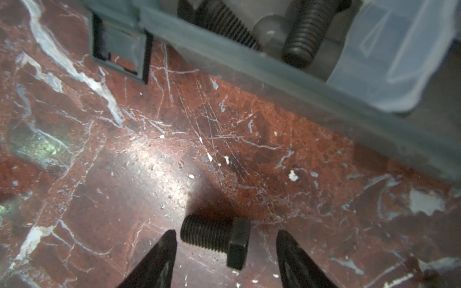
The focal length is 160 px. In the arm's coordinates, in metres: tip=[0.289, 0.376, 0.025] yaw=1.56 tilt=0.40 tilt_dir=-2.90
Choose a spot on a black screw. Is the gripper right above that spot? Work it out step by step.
Black screw: pixel (214, 238)
Where the gripper would land: (222, 238)
Error right in the image ≈ -0.005 m
Error up in the image ≈ 0.001 m
Image right, in the arm's axes = (cos(yaw), sin(yaw)) = (cos(1.56), sin(1.56)) = (0.011, 1.000)
Image up, in the arm's axes = (-sin(yaw), cos(yaw)) = (-1.000, 0.011)
Move = error right * image right + error up * image up = -0.005 * (0.011, 1.000) + 0.001 * (-1.000, 0.011) = (-0.001, -0.005) m
Goal = tip + move = (0.289, 0.376) + (-0.001, -0.005) = (0.288, 0.371) m
Length of the move = sqrt((-0.001)^2 + (-0.005)^2) = 0.005 m
Lined up (within 0.02 m)? 0.005 < 0.02, so yes
